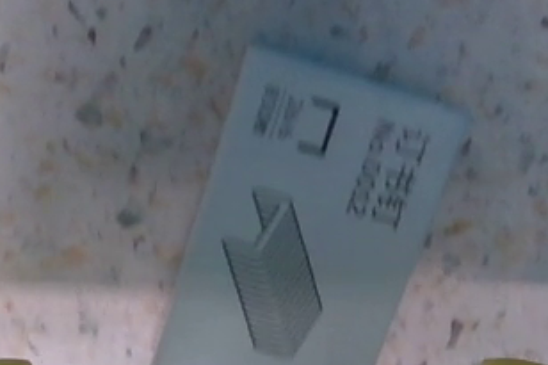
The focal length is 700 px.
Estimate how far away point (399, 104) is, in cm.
9.0
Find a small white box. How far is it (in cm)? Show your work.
Pixel: (335, 162)
Opposite edges: (195, 224), (403, 291)
Size in the image = √((403 - 195)² + (291 - 224)²) = 219 px
Real size ≈ 3.0 cm
Depth = focal length × real size / size in the image = 700 × 3.0 / 219 = 9.6 cm
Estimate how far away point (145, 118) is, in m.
0.11
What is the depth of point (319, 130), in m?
0.09
